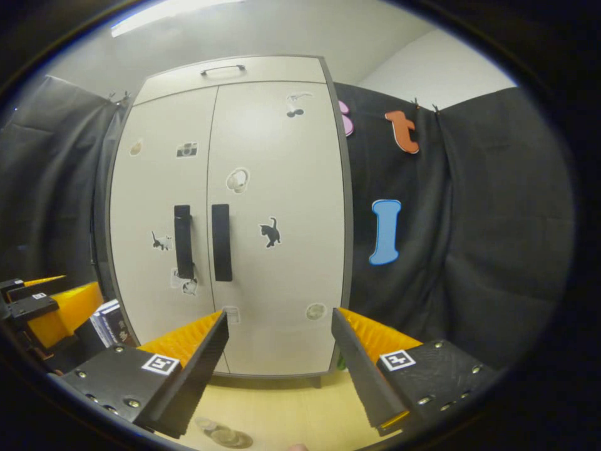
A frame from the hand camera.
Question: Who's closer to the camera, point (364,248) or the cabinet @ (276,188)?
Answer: cabinet @ (276,188)

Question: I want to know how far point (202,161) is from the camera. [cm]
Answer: 33.2

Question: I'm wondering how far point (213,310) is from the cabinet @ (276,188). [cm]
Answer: 30.2

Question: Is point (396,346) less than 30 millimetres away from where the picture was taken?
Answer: no

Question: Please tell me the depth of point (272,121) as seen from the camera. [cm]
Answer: 34.8

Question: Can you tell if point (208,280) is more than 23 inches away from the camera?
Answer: no

